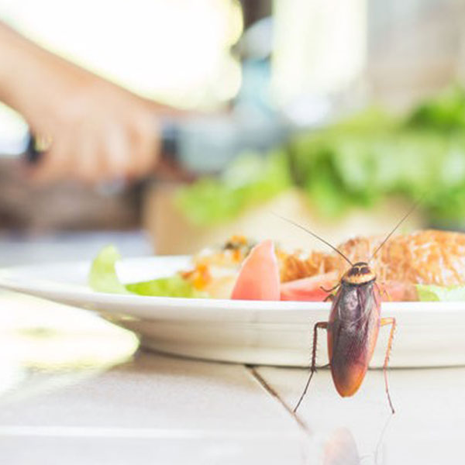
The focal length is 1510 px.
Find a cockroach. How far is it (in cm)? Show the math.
Pixel: (353, 325)
Edges: (346, 396), (417, 202)
Span in pixels = √((417 - 346)² + (396 - 202)²) = 207 px
Real span ≈ 6.6 cm
Depth = focal length × real span / span in pixels = 1510 × 6.6 / 207 = 48.1 cm
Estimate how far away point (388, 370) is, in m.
0.570
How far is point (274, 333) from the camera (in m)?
0.543
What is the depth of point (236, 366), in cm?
57.1
